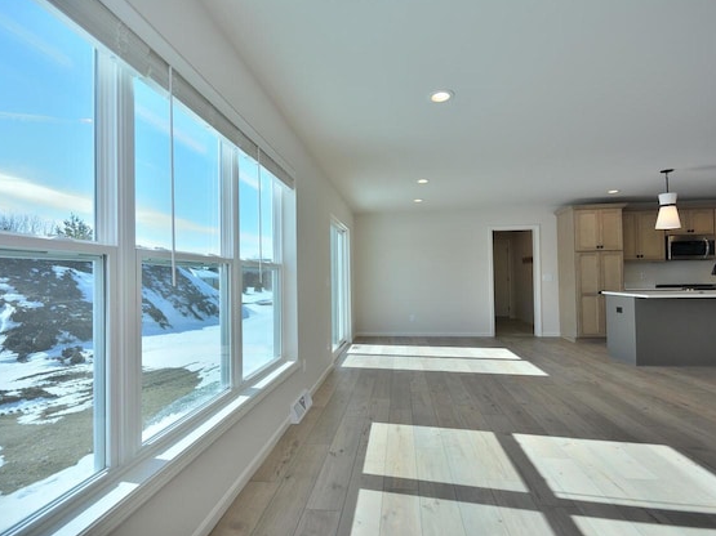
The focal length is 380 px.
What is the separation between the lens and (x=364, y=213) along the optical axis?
7330 millimetres

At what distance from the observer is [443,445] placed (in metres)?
2.55

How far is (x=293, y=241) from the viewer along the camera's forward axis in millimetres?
3184

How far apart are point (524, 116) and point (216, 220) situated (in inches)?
97.9

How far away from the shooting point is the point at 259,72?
7.65ft

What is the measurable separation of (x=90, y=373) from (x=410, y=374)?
3657mm

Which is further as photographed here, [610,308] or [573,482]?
[610,308]

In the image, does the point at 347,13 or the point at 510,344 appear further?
the point at 510,344

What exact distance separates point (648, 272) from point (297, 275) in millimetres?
6611

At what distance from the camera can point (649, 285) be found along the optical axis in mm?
6717

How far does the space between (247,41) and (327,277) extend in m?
2.82

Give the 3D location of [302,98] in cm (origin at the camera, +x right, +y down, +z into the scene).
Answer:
(-39, -119, 268)

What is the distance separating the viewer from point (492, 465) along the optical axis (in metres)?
2.27

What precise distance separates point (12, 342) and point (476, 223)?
695cm

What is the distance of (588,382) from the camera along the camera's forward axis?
402cm

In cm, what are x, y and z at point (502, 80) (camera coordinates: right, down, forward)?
(93, -121, 247)

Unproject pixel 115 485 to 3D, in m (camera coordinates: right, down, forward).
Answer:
(-0.77, 0.69, 1.21)

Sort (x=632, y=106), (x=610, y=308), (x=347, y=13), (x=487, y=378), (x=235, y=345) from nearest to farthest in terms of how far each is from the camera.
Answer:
(x=347, y=13), (x=235, y=345), (x=632, y=106), (x=487, y=378), (x=610, y=308)

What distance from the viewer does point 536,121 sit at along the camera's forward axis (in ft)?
10.3

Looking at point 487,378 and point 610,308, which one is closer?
point 487,378

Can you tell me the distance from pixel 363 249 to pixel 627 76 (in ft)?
17.3

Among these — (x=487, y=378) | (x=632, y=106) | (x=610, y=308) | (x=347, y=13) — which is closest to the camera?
(x=347, y=13)

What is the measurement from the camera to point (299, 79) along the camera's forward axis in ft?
7.94
